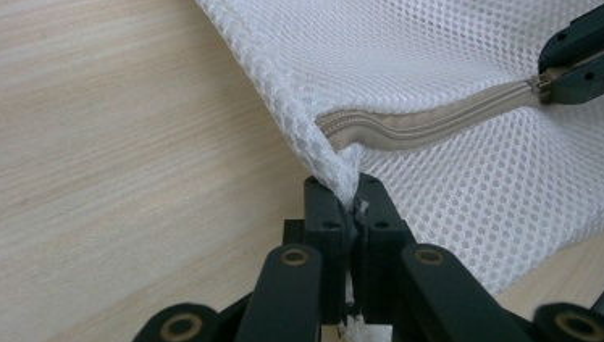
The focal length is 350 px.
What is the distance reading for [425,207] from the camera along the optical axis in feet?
0.411

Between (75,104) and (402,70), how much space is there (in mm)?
134

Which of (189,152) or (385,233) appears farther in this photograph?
(189,152)

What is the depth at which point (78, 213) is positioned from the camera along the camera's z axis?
0.378 feet

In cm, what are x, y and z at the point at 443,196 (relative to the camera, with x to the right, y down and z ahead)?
(5.4, 0.9, 13.1)

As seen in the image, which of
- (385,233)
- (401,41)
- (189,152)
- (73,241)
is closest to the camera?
(385,233)

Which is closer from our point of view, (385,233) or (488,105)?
(385,233)

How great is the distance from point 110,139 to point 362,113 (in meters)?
0.090

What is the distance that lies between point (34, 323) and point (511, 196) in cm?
17.0

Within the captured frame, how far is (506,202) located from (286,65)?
103 millimetres

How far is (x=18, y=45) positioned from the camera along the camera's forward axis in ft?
0.429

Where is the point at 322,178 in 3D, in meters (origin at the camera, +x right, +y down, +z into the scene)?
(0.006, 0.002, 0.096)

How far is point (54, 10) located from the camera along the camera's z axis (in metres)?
0.140

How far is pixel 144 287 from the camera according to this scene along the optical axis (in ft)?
0.367

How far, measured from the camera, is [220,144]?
137mm

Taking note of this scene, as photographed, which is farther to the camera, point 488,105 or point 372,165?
point 488,105

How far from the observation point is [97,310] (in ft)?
0.349

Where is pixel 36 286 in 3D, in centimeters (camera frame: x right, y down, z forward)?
(-7.9, 3.4, 10.5)

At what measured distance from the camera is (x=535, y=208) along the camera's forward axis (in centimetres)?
14.3

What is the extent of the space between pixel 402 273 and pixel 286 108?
55 millimetres

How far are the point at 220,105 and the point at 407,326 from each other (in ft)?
0.357

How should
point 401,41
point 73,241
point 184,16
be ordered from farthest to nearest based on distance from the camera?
point 401,41
point 184,16
point 73,241

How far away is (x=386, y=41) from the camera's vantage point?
0.569ft
